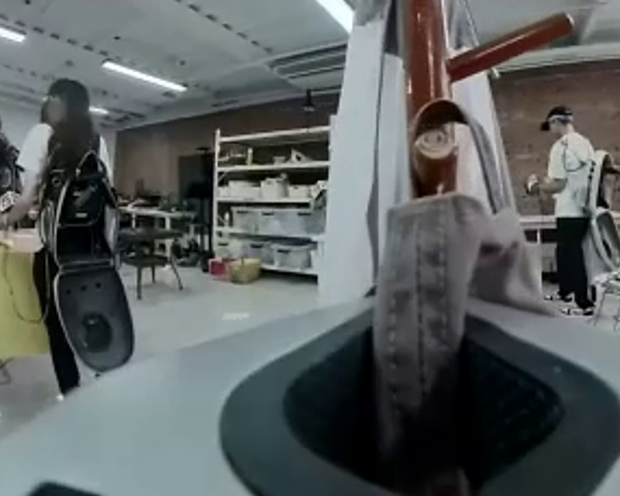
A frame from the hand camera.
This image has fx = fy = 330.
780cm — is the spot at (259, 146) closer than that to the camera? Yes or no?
Yes.

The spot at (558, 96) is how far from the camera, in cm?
The depth is 257.8cm.

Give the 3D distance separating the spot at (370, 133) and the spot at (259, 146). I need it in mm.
~4214mm

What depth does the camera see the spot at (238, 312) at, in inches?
It's about 117.7in away.

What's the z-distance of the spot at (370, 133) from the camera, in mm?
Estimated at 212mm.

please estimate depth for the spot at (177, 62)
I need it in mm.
Approximately 3893mm.

